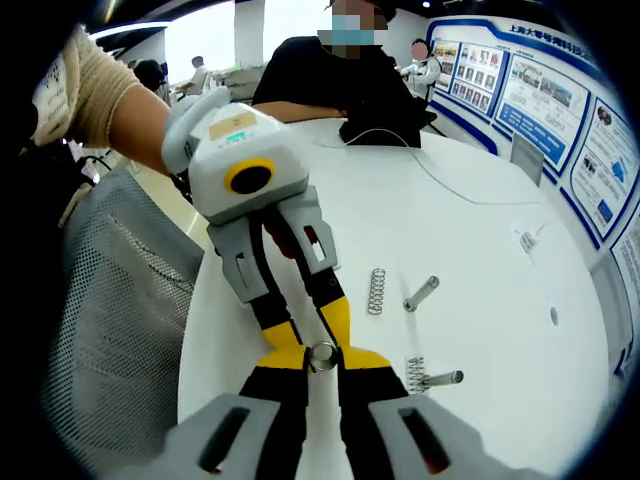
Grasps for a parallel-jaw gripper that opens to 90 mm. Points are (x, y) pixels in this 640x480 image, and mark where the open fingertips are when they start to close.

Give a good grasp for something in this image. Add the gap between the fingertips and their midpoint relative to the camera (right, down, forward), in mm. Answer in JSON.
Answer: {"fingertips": [[435, 365], [444, 394]], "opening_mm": 32, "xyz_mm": [107, 123, 143]}

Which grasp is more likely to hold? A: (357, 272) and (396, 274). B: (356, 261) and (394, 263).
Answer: A

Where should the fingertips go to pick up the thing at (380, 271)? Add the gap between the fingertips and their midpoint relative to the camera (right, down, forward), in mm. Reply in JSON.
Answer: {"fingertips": [[356, 276], [398, 277]], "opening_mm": 52, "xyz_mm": [63, 36, 239]}

